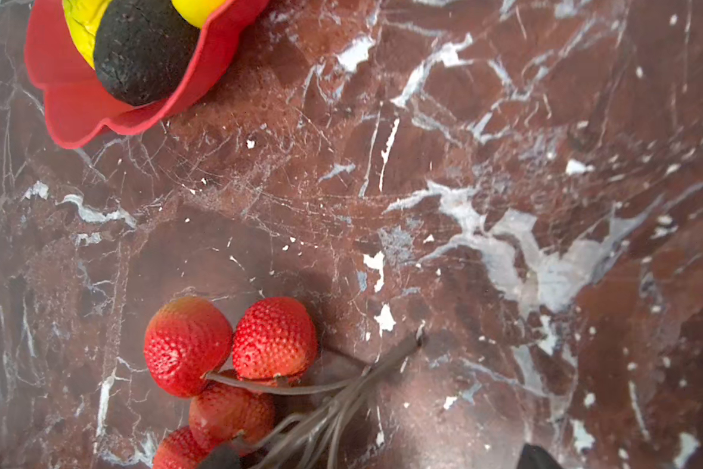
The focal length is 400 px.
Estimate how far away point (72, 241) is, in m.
0.33
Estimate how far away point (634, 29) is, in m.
0.14
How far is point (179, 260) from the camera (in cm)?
25.4
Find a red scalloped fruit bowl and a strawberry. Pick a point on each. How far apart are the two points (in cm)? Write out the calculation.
Red scalloped fruit bowl: at (84, 109), depth ≈ 26.2 cm
Strawberry: at (187, 333), depth ≈ 16.5 cm
Offset in the image plane ≈ 16.0 cm
Depth offset = 26.2 - 16.5 = 9.7 cm
Total distance = √(offset in the image plane² + depth offset²) = √(16.0² + 9.7²) = 18.7 cm
